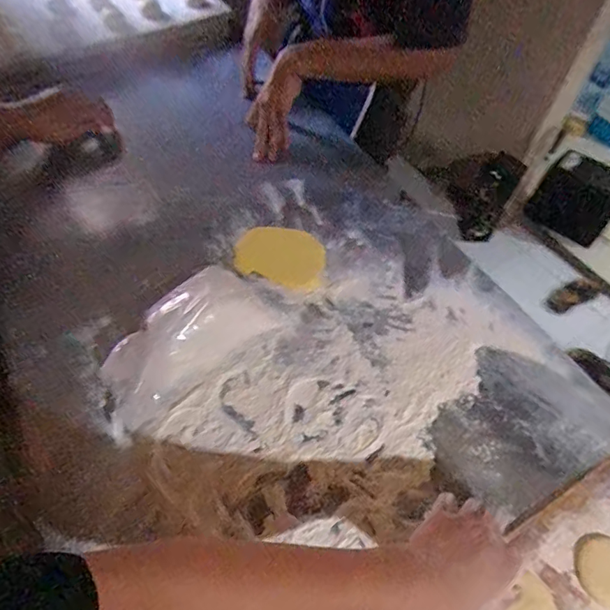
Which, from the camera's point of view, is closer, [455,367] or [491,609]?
[491,609]

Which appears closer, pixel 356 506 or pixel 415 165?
pixel 356 506

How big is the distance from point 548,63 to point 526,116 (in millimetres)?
177

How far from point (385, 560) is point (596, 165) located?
199.4cm

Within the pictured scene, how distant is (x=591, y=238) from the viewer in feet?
6.480

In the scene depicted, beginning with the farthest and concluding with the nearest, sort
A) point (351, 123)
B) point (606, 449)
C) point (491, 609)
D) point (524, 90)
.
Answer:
1. point (524, 90)
2. point (351, 123)
3. point (606, 449)
4. point (491, 609)

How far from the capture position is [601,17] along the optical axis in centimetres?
144.9

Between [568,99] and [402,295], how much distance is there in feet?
4.878

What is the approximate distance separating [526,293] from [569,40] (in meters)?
0.866

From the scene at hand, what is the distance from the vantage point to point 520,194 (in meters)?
1.927

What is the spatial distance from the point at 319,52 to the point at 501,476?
0.735 meters

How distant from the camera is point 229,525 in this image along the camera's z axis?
489 mm

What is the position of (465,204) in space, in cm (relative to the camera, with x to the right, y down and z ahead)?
(63.9, -40.2, 187.9)

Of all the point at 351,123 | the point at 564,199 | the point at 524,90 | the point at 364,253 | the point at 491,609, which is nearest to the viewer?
the point at 491,609

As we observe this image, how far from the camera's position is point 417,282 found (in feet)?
2.280

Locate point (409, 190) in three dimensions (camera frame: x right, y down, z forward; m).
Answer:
(0.385, -0.424, 1.739)

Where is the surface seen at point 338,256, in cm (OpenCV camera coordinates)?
(5.1, -7.4, 71.9)

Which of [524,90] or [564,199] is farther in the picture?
[564,199]

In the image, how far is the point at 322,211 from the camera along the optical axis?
0.772m

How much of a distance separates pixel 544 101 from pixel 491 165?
264mm

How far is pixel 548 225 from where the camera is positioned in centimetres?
200.5

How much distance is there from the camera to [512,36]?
144.1 centimetres

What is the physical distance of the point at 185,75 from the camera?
1.087m
